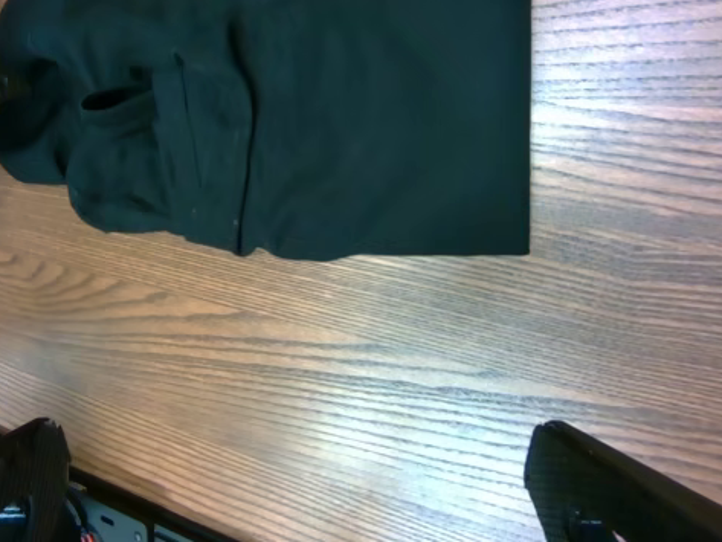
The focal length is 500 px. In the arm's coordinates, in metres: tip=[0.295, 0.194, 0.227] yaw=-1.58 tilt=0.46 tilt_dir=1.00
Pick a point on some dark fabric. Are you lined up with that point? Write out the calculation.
Dark fabric: at (289, 122)
Going straight down, the gripper lands at: (444, 256)
Error right in the image ≈ -0.103 m
Error up in the image ≈ 0.083 m
Image right, in the arm's axes = (cos(yaw), sin(yaw)) = (cos(-1.58), sin(-1.58)) = (-0.009, -1.000)
Image up, in the arm's axes = (-sin(yaw), cos(yaw)) = (1.000, -0.009)
Move = error right · image right + error up · image up = -0.103 · (-0.009, -1.000) + 0.083 · (1.000, -0.009) = (0.084, 0.102) m
Target = tip + move = (0.295, 0.194) + (0.084, 0.102) = (0.379, 0.296) m
Distance to move = √(0.084² + 0.102²) = 0.132 m
Lined up (within 0.02 m)? 0.132 ≥ 0.02, so no
